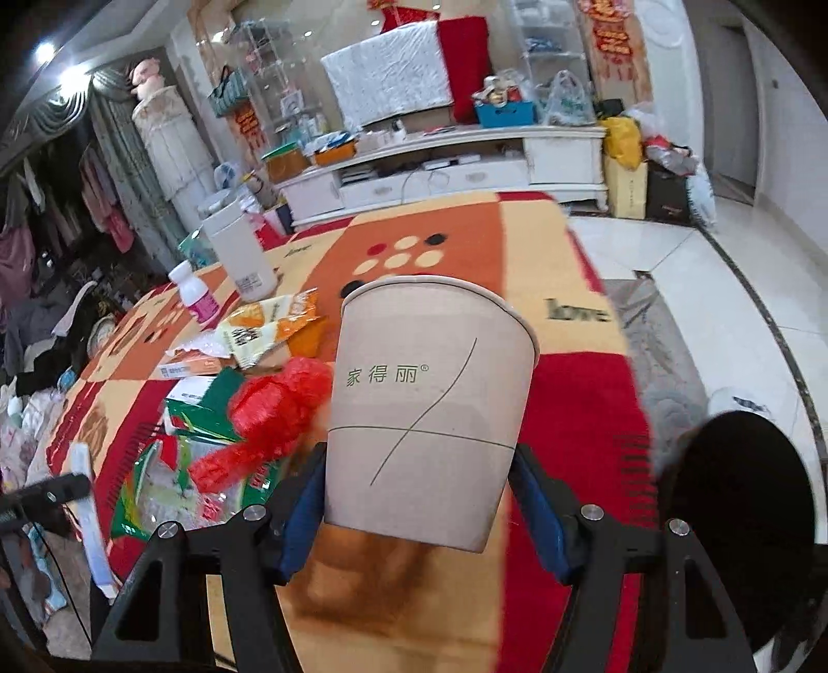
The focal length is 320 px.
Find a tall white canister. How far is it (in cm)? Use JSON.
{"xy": [241, 254], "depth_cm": 37.6}
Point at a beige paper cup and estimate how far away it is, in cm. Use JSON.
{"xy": [425, 409], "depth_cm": 8.7}
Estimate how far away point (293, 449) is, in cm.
20.5
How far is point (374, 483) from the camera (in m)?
0.081
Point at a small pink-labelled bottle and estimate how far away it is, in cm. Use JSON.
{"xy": [197, 295], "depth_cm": 40.3}
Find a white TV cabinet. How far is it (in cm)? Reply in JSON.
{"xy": [466, 166], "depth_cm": 140.3}
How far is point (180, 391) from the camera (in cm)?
29.5
